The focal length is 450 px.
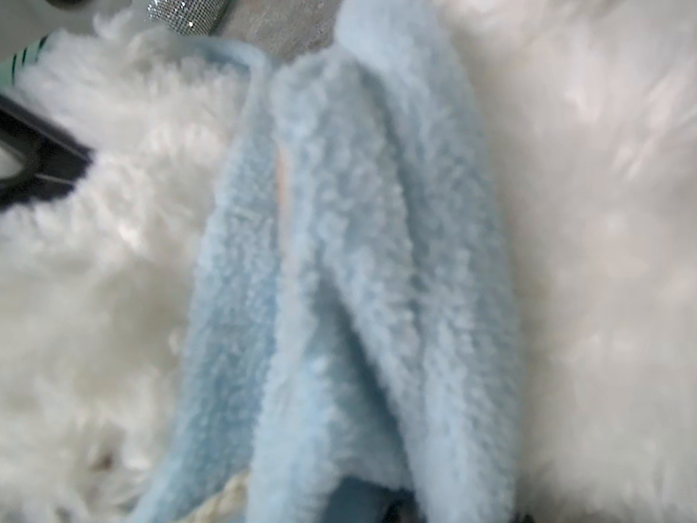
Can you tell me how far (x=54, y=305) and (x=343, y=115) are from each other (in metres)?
0.057

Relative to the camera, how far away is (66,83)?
0.379 ft

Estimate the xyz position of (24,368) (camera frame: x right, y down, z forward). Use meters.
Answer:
(-0.048, 0.016, 0.084)

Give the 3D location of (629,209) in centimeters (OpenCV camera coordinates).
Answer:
(4.4, -0.8, 6.4)

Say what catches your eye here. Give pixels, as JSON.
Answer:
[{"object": "pale blue fleece hoodie", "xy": [349, 259]}]

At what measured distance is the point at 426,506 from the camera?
0.075 meters

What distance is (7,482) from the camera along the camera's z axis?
0.080 m

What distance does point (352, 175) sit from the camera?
0.069 metres

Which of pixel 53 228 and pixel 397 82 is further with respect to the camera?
pixel 53 228

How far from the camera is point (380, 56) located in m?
0.071

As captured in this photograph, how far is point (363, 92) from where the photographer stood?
7.0cm

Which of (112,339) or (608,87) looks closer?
(608,87)

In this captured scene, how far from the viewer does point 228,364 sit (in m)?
0.086

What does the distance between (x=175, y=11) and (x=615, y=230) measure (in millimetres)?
381

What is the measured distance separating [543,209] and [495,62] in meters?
0.023

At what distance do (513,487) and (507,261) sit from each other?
1.44 inches

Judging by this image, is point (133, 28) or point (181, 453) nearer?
point (181, 453)

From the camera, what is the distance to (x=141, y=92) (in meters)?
0.109
